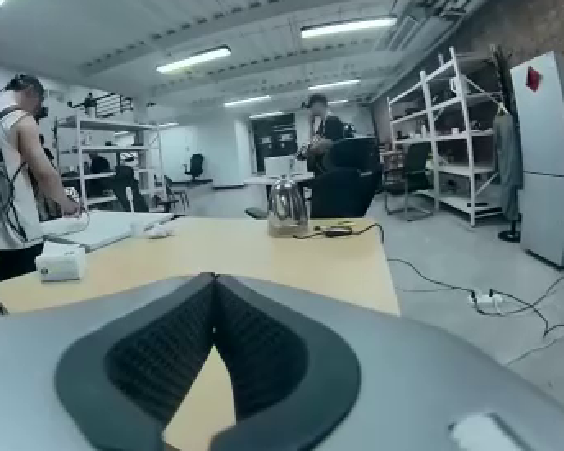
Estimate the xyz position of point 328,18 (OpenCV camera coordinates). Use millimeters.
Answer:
(805, -2712, 2674)

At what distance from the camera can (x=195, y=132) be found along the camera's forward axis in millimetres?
4799

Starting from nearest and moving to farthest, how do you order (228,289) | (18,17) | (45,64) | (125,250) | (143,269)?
1. (228,289)
2. (143,269)
3. (125,250)
4. (18,17)
5. (45,64)

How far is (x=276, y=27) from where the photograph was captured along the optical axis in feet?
8.89

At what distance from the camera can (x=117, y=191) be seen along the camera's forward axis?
2.03m

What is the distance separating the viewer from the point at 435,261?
7.278 feet

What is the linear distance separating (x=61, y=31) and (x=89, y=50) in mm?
624

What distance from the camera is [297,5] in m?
2.10

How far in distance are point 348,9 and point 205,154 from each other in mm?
3795

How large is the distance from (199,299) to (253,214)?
133.9 cm

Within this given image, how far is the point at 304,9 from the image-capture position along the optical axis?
2.11 metres

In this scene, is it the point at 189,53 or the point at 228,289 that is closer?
the point at 228,289

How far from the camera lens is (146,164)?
414.1 centimetres

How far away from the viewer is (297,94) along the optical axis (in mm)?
4624

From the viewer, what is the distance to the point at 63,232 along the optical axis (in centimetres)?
98.8

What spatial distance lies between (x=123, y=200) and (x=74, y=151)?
1662 mm

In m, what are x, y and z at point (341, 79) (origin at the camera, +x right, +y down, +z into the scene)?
(1.342, -2.832, 4.488)

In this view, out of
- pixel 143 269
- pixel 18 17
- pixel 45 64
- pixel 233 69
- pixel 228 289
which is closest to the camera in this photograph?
pixel 228 289

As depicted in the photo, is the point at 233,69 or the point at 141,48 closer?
the point at 141,48

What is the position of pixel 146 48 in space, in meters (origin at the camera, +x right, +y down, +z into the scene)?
(-1.768, -2.348, 2.413)

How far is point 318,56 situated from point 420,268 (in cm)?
370.4

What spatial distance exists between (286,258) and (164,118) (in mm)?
5272

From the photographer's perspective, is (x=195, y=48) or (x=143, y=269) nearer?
(x=143, y=269)
